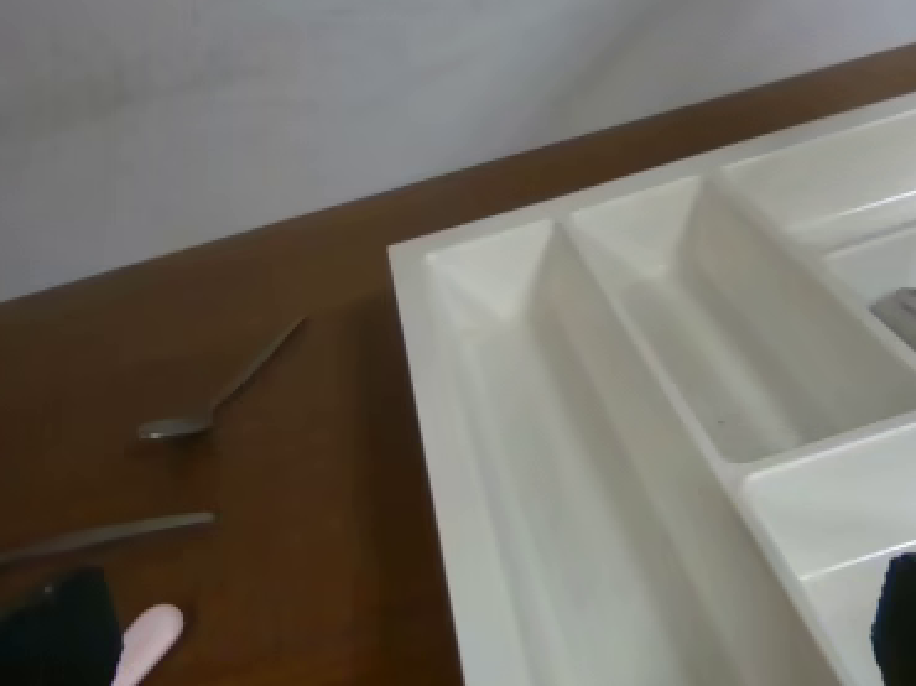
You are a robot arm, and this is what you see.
> The metal spoon at pixel [179, 427] stays where it is. Does the tray at pixel [701, 447] need to be moved left or right to reach it?
Left.
> Toward the tray at pixel [701, 447]: does the metal spoon at pixel [179, 427] go closer to the camera or farther from the camera?
Closer.
